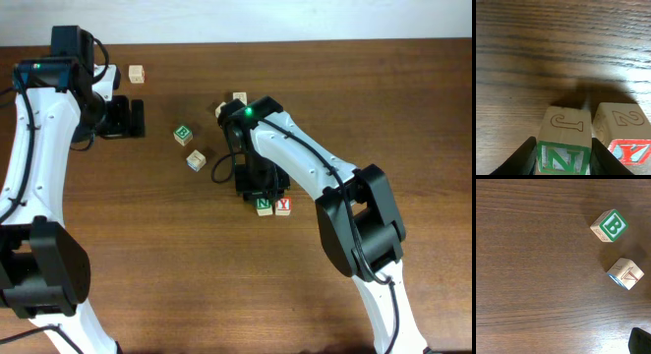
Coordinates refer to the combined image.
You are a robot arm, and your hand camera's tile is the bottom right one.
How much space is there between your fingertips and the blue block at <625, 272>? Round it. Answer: 7 inches
